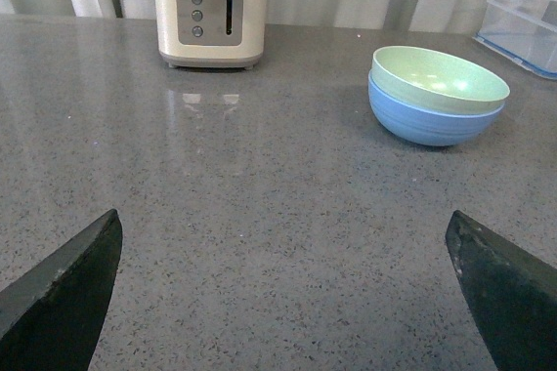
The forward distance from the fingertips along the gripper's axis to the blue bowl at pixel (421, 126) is 262 millimetres.
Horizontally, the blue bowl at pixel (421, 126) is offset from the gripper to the right.
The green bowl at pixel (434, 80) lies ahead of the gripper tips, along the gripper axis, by 364 millimetres.
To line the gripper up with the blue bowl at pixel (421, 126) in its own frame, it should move 167 millimetres right and 108 millimetres down.
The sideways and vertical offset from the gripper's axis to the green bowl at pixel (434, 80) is 221 millimetres right and 99 millimetres down.
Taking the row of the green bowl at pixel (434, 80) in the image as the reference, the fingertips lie below it.
